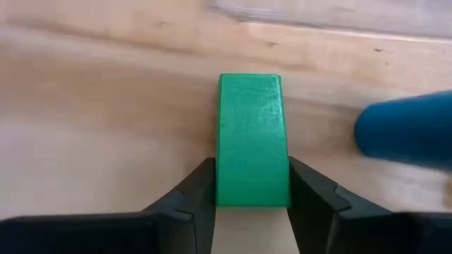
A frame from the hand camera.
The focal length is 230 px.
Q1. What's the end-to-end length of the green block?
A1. close to 2.3 in

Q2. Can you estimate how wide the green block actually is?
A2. The green block: about 1.2 in.

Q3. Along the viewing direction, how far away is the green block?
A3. Around 3.8 in.

